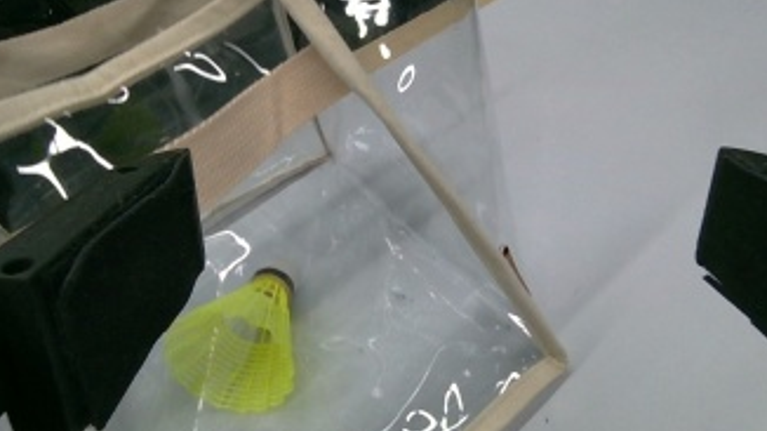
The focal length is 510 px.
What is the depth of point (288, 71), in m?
0.205
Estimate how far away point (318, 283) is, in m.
0.310
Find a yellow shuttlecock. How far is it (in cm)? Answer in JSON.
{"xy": [238, 345], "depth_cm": 28.1}
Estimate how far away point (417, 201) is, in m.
0.349
